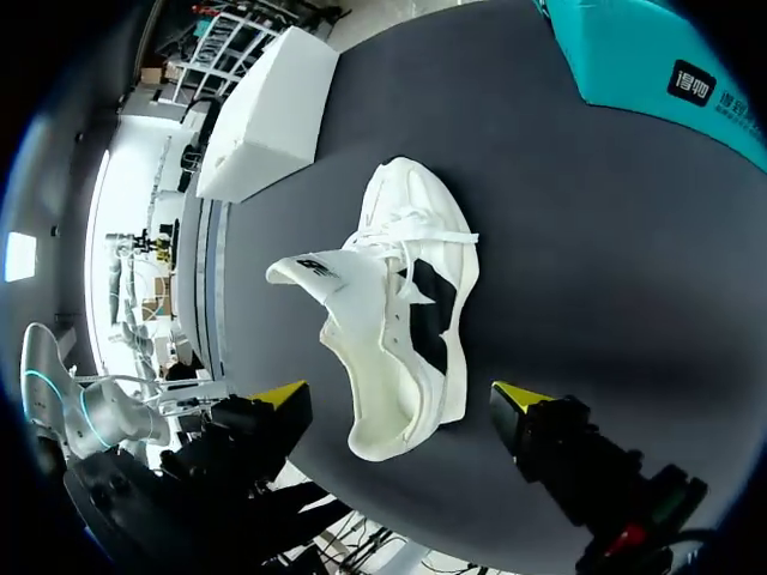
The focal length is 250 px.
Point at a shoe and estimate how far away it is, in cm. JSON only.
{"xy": [406, 361], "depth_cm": 17.7}
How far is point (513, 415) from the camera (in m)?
0.081
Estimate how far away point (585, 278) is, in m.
0.181
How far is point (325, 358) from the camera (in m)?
0.376
